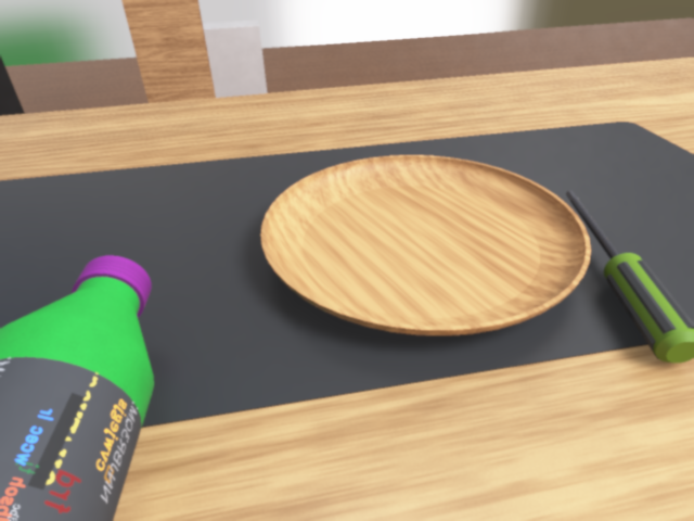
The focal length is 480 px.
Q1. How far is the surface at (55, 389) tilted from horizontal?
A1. ~32 deg

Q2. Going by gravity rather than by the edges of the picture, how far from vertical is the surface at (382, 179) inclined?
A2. ~69 deg

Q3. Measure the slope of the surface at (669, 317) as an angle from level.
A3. ~7 deg

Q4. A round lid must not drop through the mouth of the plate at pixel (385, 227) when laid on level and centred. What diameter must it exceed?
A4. ~18.0 cm

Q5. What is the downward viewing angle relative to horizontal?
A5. ~36 deg

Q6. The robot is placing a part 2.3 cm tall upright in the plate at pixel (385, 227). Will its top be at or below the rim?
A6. no

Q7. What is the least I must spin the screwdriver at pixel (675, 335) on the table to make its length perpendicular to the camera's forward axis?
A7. ~88 deg

